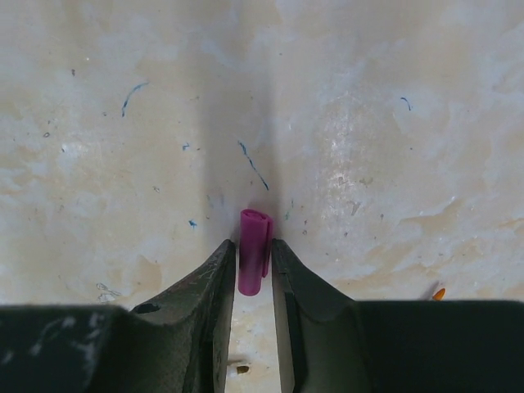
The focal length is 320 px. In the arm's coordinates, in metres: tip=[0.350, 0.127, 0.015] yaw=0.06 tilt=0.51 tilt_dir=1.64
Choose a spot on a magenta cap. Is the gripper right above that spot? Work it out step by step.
Magenta cap: pixel (255, 223)
Where the gripper would land: (253, 242)
Gap right in the picture ≈ 0.001 m
Gap up in the picture ≈ 0.013 m
Picture right, in the arm's axes = (cos(yaw), sin(yaw)) = (cos(0.06), sin(0.06)) = (0.998, 0.060)
Picture up, in the arm's axes = (-sin(yaw), cos(yaw)) = (-0.060, 0.998)
Move = gap right * picture right + gap up * picture up = 0.001 * (0.998, 0.060) + 0.013 * (-0.060, 0.998) = (0.000, 0.013) m
Goal = tip + move = (0.350, 0.127) + (0.000, 0.013) = (0.350, 0.140) m
Distance to move = sqrt(0.000^2 + 0.013^2) = 0.013 m
Lined up (within 0.02 m)? 0.013 < 0.02, so yes
